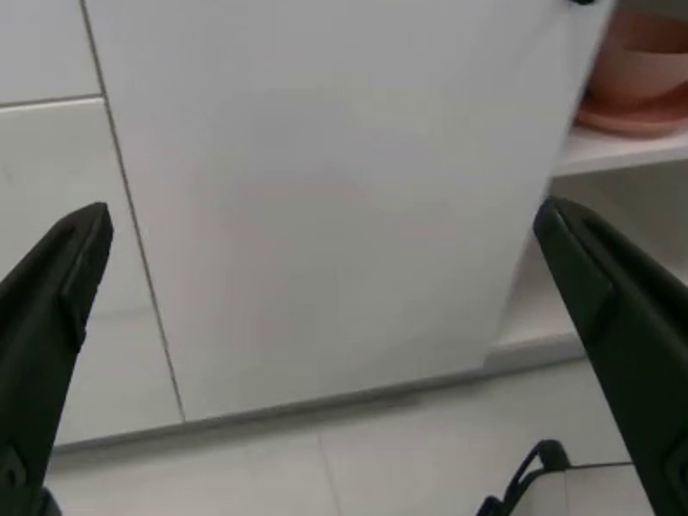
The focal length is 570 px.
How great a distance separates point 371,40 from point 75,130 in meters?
0.215

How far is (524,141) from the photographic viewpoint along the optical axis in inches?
19.84

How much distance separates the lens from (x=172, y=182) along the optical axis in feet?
1.397

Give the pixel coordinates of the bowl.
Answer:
[652,52]

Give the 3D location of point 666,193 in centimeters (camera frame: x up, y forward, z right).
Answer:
(9.4, 87.0, 46.4)

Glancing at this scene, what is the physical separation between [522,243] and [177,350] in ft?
1.184

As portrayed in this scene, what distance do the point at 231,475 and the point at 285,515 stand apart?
82mm

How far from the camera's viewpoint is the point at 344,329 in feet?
1.918

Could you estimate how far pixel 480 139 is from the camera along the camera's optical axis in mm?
486

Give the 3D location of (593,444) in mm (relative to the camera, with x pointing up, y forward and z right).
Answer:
(-245, 781, 325)

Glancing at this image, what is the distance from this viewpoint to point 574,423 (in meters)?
0.798

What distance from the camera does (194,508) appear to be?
26.18 inches

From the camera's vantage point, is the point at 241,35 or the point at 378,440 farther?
the point at 378,440

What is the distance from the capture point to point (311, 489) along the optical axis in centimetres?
69.7

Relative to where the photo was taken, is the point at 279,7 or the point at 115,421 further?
the point at 115,421

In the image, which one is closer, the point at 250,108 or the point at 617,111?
the point at 250,108

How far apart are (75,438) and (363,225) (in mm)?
394

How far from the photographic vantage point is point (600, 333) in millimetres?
113
